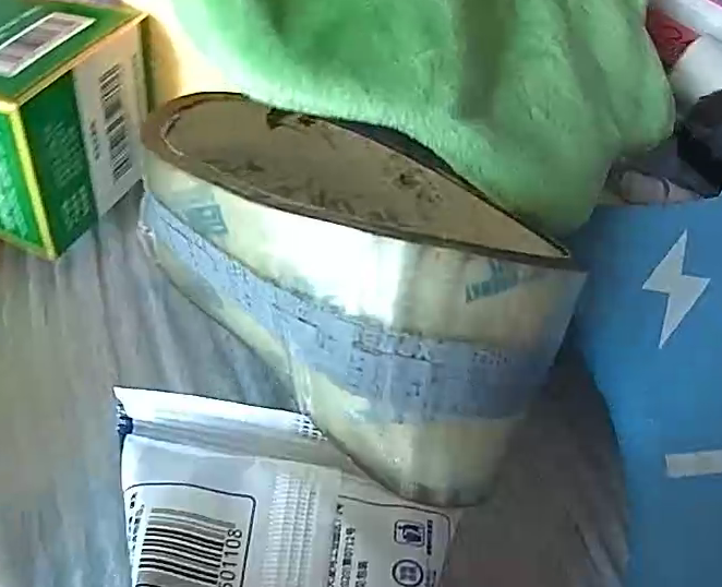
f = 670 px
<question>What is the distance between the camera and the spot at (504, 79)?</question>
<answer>154 millimetres</answer>
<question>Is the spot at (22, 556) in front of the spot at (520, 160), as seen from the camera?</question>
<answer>yes</answer>
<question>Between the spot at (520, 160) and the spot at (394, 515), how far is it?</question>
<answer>89 millimetres</answer>
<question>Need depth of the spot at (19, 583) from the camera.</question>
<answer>115 millimetres</answer>
